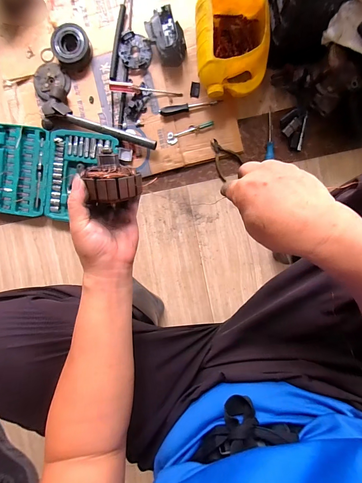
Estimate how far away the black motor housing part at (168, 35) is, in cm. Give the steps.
Edge pixels: (154, 10), (181, 64)
Real size across the view ≈ 15.8 cm
Size in the image = sqrt((181 - 154)^2 + (64 - 10)^2) = 60 px
Focal length ≈ 250 px
Distance = focal length * real size / size in the image = 250 * 15.8 / 60 = 65.8 cm
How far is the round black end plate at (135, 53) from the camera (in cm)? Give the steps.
Edge pixels: (132, 30), (132, 70)
Real size across the view ≈ 10.8 cm
Size in the image = 70 - 30 = 40 px
Distance = focal length * real size / size in the image = 250 * 10.8 / 40 = 67.5 cm
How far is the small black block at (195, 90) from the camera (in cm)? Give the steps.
Edge pixels: (196, 81), (194, 98)
Real size across the view ≈ 4.5 cm
Size in the image = sqrt((196 - 194)^2 + (98 - 81)^2) = 17 px
Distance = focal length * real size / size in the image = 250 * 4.5 / 17 = 66.2 cm
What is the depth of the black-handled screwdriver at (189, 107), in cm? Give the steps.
Edge pixels: (159, 111), (218, 103)
Real size across the view ≈ 16.4 cm
Size in the image = sqrt((218 - 159)^2 + (111 - 103)^2) = 60 px
Distance = focal length * real size / size in the image = 250 * 16.4 / 60 = 68.3 cm
